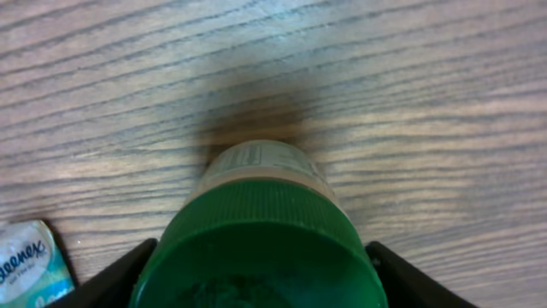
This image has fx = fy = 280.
(1) Which horizontal direction in the frame leads the green wipes packet at pixel <35, 275> to the green-lidded jar at pixel <259, 249>?
Solution: Right.
(2) If the green wipes packet at pixel <35, 275> were pushed to the green-lidded jar at pixel <259, 249>, would it move closer to the viewer or farther from the viewer?
Solution: Closer.
(3) Considering only down and up in the image, which one brings the gripper closer to the green-lidded jar at pixel <259, 249>?
Solution: Up.
